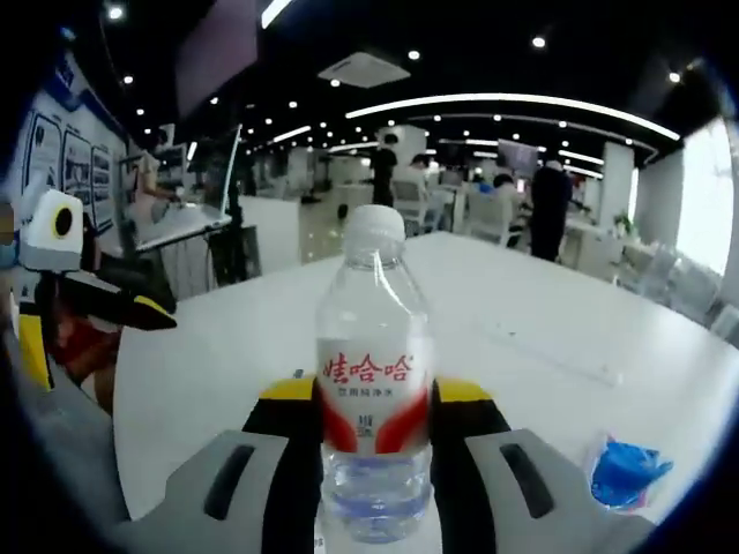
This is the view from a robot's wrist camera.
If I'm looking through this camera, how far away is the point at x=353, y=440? 7.8cm
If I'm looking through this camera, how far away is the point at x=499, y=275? 62.0cm
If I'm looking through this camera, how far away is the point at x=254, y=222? 175.2cm
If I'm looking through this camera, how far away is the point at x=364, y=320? 9.3cm
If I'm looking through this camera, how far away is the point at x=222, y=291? 47.1cm
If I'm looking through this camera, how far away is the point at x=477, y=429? 6.4cm
